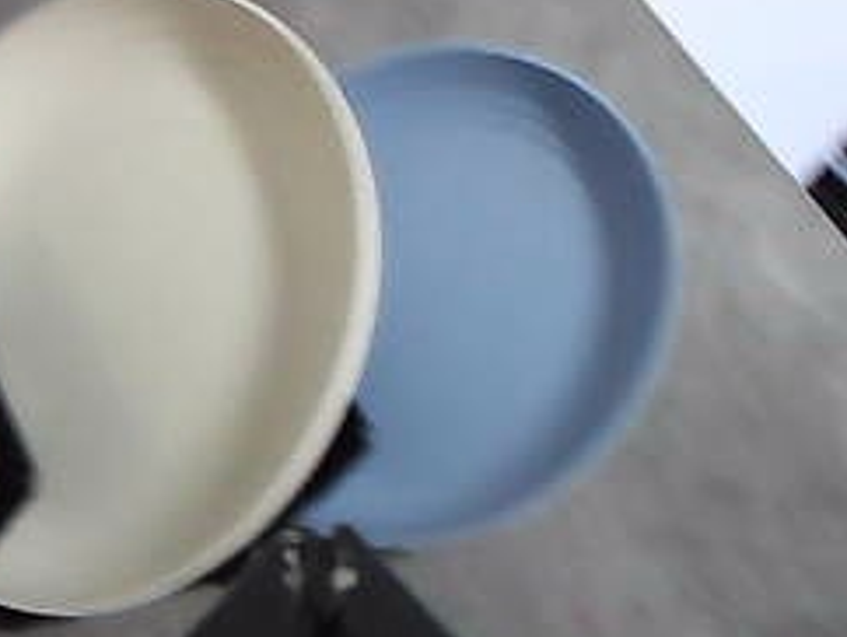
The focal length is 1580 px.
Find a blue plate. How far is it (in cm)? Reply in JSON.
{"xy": [526, 215], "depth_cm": 60.3}
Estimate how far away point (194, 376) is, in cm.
49.0
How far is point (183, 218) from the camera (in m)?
0.509
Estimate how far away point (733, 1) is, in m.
1.412
